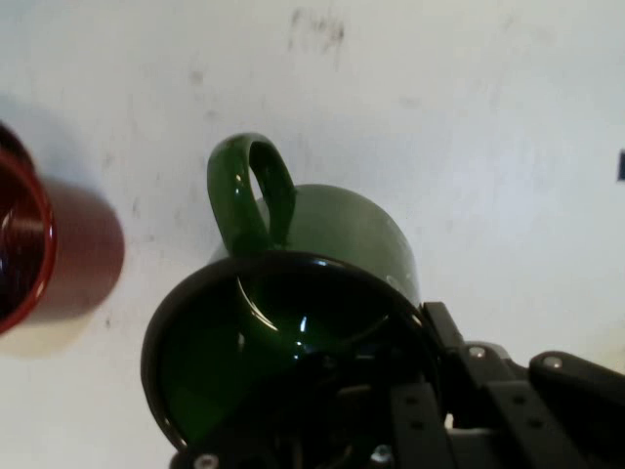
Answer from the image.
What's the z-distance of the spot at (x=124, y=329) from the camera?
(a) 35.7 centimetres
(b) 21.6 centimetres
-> a
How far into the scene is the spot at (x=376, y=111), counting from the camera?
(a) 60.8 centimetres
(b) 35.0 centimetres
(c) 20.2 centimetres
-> b
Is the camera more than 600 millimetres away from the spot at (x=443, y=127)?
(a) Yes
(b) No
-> b
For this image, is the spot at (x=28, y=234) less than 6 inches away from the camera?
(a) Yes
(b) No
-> b
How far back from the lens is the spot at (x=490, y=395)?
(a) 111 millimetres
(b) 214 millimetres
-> a
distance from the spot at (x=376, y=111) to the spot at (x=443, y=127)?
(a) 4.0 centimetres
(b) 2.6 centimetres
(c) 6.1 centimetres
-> a
